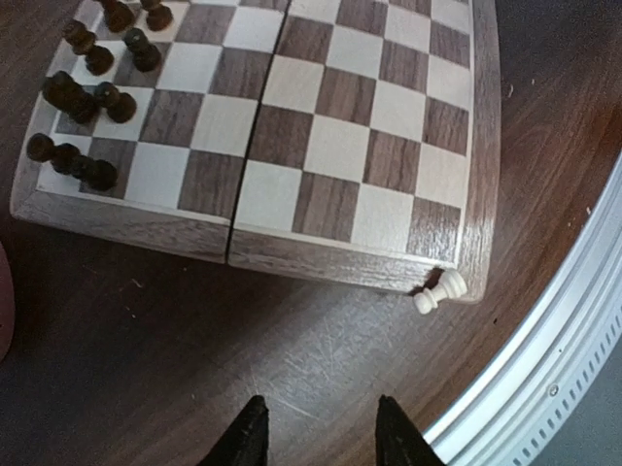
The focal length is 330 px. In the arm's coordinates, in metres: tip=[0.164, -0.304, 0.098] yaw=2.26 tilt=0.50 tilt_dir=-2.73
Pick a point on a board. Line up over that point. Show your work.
Board: at (309, 140)
Going straight down, the gripper lands at: (300, 343)
Gap right in the image ≈ 0.001 m
Gap up in the image ≈ 0.108 m
Image right, in the arm's axes = (cos(yaw), sin(yaw)) = (cos(2.26), sin(2.26)) = (-0.636, 0.772)
Image up, in the arm's axes = (-sin(yaw), cos(yaw)) = (-0.772, -0.636)
Move = gap right × image right + gap up × image up = 0.001 × (-0.636, 0.772) + 0.108 × (-0.772, -0.636) = (-0.084, -0.068) m
New position = tip + move = (0.164, -0.304) + (-0.084, -0.068) = (0.080, -0.372) m
Distance to move = √((-0.084)² + (-0.068)²) = 0.108 m
Lined up before the move (within 0.02 m)? 0.108 ≥ 0.02, so no
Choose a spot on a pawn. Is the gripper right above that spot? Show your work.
Pawn: at (120, 104)
Going straight down, the gripper lands at: (300, 343)
Gap right in the image ≈ -0.096 m
Gap up in the image ≈ 0.124 m
Image right, in the arm's axes = (cos(yaw), sin(yaw)) = (cos(2.26), sin(2.26)) = (-0.636, 0.772)
Image up, in the arm's axes = (-sin(yaw), cos(yaw)) = (-0.772, -0.636)
Move = gap right × image right + gap up × image up = -0.096 × (-0.636, 0.772) + 0.124 × (-0.772, -0.636) = (-0.035, -0.153) m
New position = tip + move = (0.164, -0.304) + (-0.035, -0.153) = (0.129, -0.457) m
Distance to move = √((-0.035)² + (-0.153)²) = 0.157 m
Lined up (within 0.02 m)? 0.157 ≥ 0.02, so no
